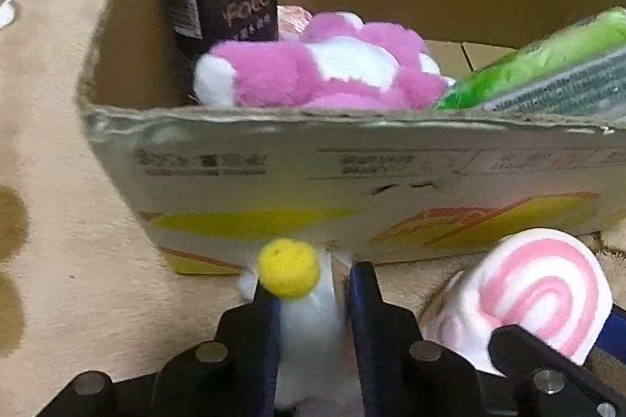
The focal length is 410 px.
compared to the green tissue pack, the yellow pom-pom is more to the left in this shot.
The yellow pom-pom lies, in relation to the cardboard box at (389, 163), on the left side of it in the image.
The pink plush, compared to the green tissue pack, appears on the left side in the image.
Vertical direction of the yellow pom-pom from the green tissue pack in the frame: down
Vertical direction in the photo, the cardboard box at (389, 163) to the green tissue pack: up.
